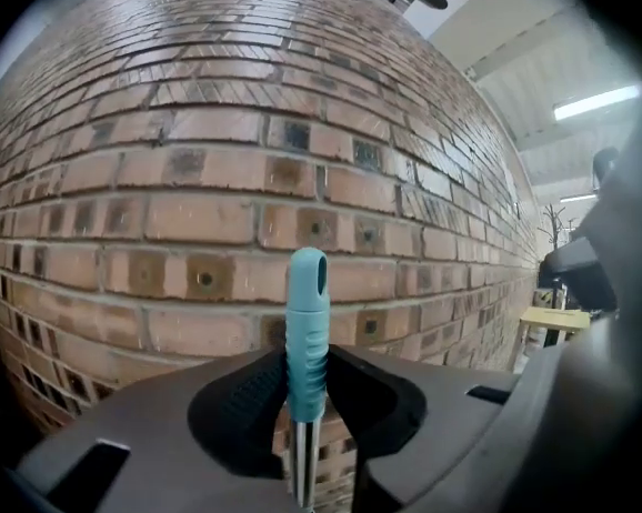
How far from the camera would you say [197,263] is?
0.139 m

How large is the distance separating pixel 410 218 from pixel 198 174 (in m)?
0.283

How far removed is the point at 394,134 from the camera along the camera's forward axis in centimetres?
24.2

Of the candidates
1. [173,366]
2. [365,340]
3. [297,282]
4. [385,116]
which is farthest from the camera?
[385,116]

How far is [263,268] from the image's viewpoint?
16.3 centimetres

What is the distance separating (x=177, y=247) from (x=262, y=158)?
130 mm

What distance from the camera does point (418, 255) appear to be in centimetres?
24.4

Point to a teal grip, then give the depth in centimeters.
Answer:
[309,319], 8.6 centimeters

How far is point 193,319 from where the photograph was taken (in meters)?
0.135

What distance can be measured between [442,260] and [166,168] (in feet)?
1.385

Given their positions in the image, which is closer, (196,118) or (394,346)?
(196,118)

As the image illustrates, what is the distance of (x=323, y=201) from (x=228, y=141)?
0.130 metres

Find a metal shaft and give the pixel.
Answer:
(302,463)

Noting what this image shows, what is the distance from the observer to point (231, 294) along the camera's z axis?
0.150 metres

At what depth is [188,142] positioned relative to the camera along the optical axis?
0.133 meters

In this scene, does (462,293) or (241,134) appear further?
(462,293)

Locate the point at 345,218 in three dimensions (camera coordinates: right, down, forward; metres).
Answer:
(0.030, -0.046, 0.198)

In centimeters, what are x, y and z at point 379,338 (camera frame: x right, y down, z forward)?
(8.1, 11.2, 21.2)

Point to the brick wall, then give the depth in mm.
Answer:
(230, 197), 152 mm

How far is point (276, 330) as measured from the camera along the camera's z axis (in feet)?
0.541
